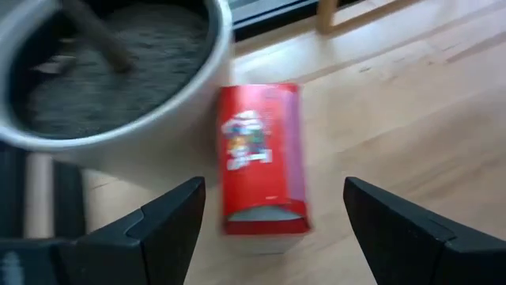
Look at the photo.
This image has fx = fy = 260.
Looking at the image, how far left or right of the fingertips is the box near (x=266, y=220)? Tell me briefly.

About 0.6 cm left, I think.

